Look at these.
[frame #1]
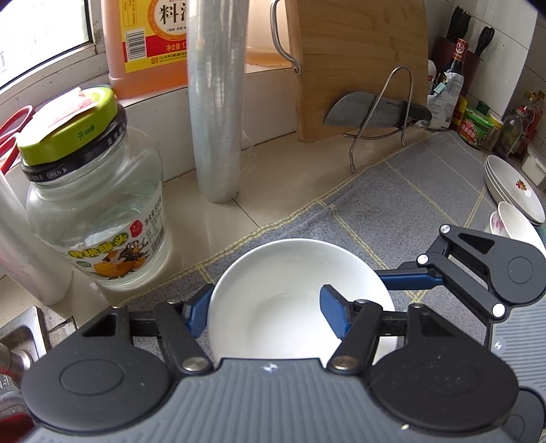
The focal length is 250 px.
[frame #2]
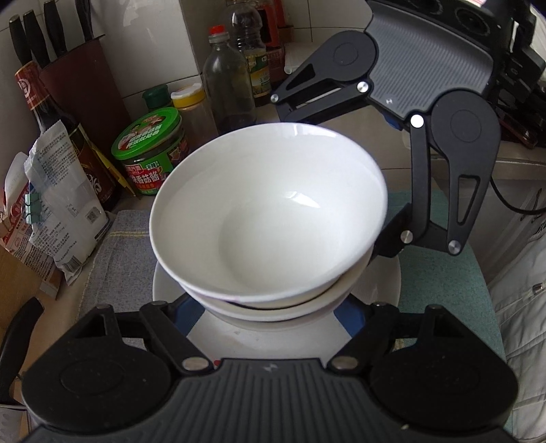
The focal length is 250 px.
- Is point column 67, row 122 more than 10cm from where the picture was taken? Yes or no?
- Yes.
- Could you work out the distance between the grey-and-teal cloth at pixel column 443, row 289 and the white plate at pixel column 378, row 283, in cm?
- Approx. 7.5cm.
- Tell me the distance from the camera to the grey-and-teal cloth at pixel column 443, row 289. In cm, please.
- Approx. 17.4cm.
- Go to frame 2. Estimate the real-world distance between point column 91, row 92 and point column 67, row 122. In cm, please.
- Approx. 6.7cm.
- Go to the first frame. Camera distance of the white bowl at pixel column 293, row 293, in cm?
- Approx. 16.8cm.
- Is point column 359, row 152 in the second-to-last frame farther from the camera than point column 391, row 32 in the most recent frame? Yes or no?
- Yes.
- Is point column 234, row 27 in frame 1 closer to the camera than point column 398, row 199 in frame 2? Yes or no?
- Yes.
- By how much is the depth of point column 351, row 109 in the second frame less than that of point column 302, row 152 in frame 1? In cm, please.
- 19.1cm.
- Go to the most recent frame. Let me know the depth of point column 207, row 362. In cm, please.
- Approx. 6.0cm.
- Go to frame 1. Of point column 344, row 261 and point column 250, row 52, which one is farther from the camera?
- Point column 250, row 52.
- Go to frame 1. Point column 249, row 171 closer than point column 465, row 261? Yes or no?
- No.
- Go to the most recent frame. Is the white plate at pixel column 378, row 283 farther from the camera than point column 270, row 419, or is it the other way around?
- The white plate at pixel column 378, row 283.
